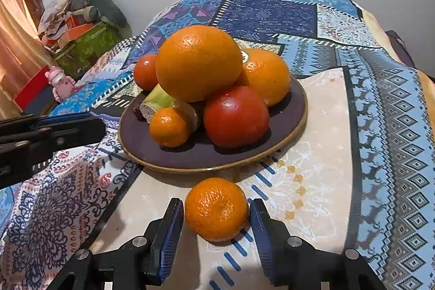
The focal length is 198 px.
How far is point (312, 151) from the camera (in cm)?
13.4
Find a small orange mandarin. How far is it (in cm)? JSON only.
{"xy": [216, 208], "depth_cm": 10.1}
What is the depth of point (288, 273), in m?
0.06
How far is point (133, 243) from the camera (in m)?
0.08
